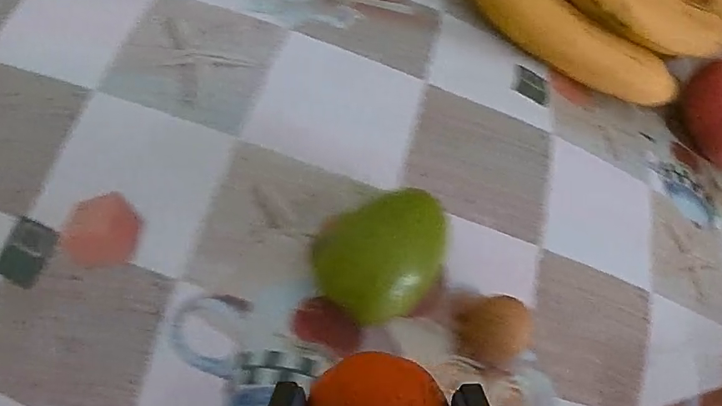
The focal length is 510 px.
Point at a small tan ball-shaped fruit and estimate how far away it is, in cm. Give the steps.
Position in the image: (490, 327)
Opposite edges: (456, 331), (531, 331)
Span in the image = 531 − 456 = 75 px
Physical span ≈ 2.7 cm
Distance from the camera = focal length × physical span ÷ span in the image = 510 × 2.7 ÷ 75 = 18.4 cm
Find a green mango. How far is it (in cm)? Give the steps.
Position in the image: (379, 258)
Opposite edges: (321, 291), (446, 227)
Span in the image = √((446 − 321)² + (291 − 227)²) = 140 px
Physical span ≈ 4.7 cm
Distance from the camera = focal length × physical span ÷ span in the image = 510 × 4.7 ÷ 140 = 17.1 cm
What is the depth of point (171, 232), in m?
0.172
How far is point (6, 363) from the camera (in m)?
0.140
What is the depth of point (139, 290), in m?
0.163
